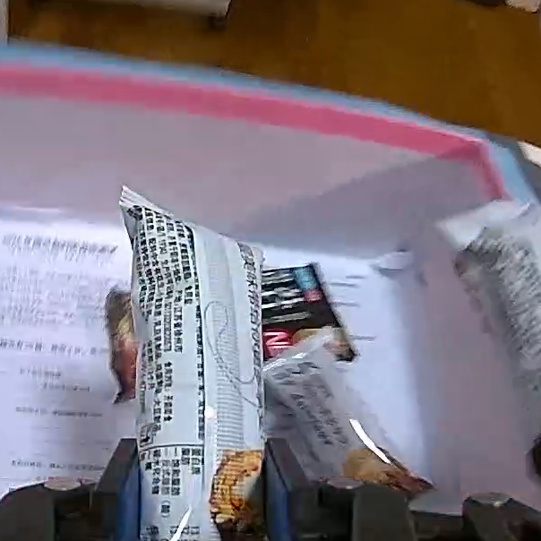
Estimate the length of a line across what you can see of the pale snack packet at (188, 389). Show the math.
Physical size ~ 2.8 cm
Opposite edges: (136, 391), (261, 388)
Apparent size = sqrt((261 - 136)**2 + (391 - 388)**2) = 125 px
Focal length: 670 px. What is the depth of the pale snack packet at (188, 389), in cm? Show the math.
Depth = focal length * physical size / apparent size = 670 * 2.8 / 125 = 15.0 cm
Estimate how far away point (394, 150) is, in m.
0.295
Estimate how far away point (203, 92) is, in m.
0.268
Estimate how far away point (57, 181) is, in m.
0.310
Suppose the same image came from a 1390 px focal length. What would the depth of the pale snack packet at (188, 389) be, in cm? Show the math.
Depth = focal length * physical size / apparent size = 1390 * 2.8 / 125 = 31.1 cm
